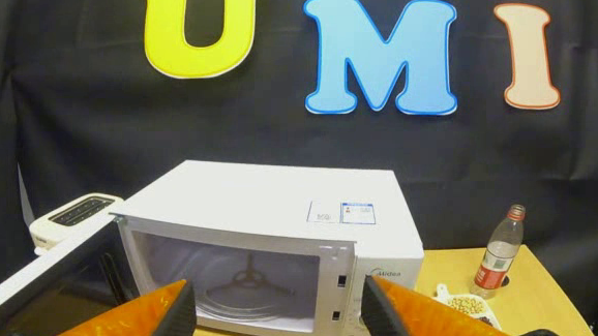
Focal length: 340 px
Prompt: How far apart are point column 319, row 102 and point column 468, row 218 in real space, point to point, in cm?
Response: approximately 51.5 centimeters

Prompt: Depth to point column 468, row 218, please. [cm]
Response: approximately 78.3 centimeters

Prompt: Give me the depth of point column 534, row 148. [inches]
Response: approximately 27.9 inches

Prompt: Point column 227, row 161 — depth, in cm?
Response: approximately 80.1 centimeters

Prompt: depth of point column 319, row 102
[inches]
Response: approximately 29.4 inches

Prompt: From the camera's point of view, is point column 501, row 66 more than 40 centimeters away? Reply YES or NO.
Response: YES

